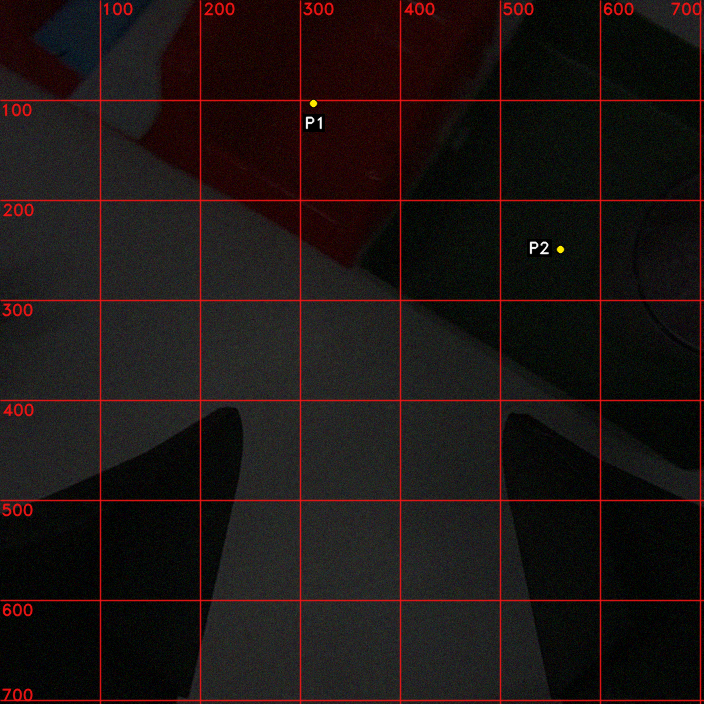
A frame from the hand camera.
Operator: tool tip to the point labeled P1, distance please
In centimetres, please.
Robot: 27.1
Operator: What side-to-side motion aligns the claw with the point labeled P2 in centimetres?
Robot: right by 10.9
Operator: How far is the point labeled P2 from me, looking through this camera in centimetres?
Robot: 34.0
